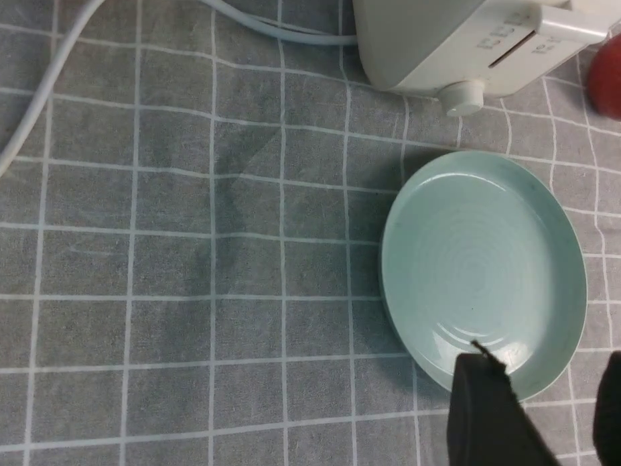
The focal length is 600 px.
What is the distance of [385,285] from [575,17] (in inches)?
7.62

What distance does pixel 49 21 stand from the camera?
36.4 centimetres

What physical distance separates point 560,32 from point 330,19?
16.1cm

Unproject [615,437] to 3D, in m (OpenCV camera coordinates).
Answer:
(0.053, 0.035, 0.104)

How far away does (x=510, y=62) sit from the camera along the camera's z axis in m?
0.385

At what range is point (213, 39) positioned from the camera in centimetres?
39.9

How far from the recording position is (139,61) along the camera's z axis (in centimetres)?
38.3

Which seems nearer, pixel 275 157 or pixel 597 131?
pixel 275 157

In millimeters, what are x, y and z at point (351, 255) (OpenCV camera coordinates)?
(28, 15, 420)

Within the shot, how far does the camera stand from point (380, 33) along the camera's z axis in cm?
40.4

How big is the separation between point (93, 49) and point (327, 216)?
0.181m

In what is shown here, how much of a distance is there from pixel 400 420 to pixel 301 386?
3.08 inches

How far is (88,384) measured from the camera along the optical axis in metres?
0.335

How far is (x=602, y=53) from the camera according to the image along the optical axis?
0.511 m

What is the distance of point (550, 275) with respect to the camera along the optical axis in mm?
464

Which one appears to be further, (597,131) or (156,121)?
(597,131)

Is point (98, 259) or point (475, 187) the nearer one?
point (98, 259)

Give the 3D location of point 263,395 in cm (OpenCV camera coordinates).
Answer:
(-3.0, 10.3, 38.1)

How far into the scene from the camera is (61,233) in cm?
34.3

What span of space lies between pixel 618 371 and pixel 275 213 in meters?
0.312

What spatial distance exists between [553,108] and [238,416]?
369 mm
